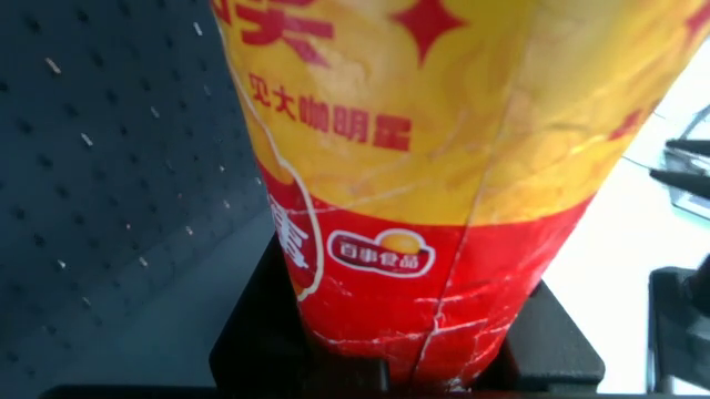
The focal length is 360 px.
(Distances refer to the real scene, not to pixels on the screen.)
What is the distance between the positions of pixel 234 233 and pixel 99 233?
0.15 meters

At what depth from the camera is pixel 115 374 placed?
11.10 inches

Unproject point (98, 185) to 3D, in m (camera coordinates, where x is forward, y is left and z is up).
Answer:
(0.252, 0.178, 0.012)

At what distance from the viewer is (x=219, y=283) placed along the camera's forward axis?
1.169 feet

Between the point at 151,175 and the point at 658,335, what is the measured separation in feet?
1.99

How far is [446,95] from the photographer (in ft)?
0.12

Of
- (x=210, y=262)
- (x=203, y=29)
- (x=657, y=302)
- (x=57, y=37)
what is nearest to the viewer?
(x=57, y=37)

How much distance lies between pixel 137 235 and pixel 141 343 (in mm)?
89

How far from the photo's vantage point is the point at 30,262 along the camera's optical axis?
0.764 feet

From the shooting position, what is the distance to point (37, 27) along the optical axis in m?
0.19

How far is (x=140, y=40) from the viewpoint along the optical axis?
0.783ft

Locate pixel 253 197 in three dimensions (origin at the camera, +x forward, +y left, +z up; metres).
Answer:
(0.411, 0.114, 0.006)

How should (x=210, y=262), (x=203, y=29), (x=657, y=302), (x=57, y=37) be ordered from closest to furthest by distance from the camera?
(x=57, y=37) → (x=203, y=29) → (x=210, y=262) → (x=657, y=302)

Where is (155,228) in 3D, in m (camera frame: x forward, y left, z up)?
(0.313, 0.171, -0.022)

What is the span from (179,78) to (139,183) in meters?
0.09

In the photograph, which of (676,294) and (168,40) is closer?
(168,40)

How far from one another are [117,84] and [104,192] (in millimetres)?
76

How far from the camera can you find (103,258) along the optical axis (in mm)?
280

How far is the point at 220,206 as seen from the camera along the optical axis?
372mm

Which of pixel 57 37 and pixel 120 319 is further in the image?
pixel 120 319

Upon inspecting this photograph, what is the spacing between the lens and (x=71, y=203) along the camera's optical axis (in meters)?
0.24

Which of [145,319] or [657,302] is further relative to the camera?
[657,302]

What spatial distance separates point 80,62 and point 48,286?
6.01 inches
